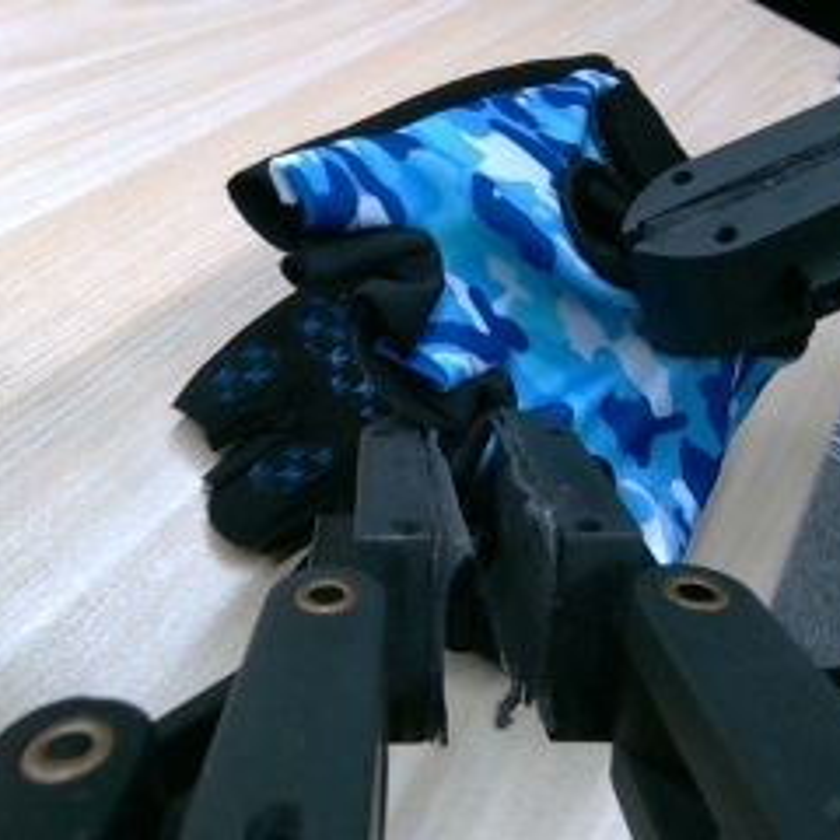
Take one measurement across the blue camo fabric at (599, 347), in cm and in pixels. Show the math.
Physical size ≈ 8.2 cm
Opposite edges: (433, 117), (706, 495)
Apparent size = sqrt((706 - 433)^2 + (495 - 117)^2) = 466 px
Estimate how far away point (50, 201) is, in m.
0.187
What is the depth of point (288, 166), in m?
0.095
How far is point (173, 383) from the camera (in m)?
0.165
